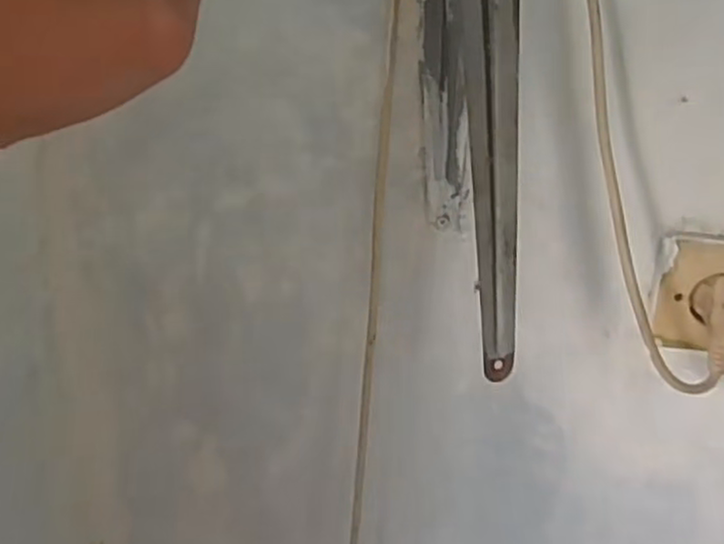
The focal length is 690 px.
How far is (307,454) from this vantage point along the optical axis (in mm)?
556

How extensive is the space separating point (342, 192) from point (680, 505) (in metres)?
0.33

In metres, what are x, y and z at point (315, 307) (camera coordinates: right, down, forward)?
(-0.032, 0.022, 0.500)

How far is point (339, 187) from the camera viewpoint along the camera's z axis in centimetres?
45.2

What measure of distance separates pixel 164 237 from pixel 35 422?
0.16 meters

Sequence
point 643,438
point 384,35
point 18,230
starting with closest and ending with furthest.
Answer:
point 384,35
point 18,230
point 643,438

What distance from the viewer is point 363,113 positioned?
16.73 inches

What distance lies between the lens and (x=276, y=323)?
511 millimetres

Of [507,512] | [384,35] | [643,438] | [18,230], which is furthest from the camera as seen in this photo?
[507,512]

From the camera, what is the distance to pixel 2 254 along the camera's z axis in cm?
43.9

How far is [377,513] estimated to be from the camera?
575 millimetres

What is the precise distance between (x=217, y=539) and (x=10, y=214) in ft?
1.05

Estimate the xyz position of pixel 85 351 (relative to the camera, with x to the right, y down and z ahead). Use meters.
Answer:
(-0.204, 0.055, 0.532)

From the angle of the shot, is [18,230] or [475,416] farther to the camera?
[475,416]

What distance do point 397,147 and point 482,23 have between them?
0.12 metres

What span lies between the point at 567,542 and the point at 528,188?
28.2 cm

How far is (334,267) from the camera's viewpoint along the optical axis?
0.48m

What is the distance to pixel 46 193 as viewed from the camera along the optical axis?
0.47m

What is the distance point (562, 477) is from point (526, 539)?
65 millimetres

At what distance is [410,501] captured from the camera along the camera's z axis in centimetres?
56.5

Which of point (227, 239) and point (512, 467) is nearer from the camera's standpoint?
point (227, 239)

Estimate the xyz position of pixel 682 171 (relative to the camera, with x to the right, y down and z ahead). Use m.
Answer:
(0.198, -0.063, 0.421)
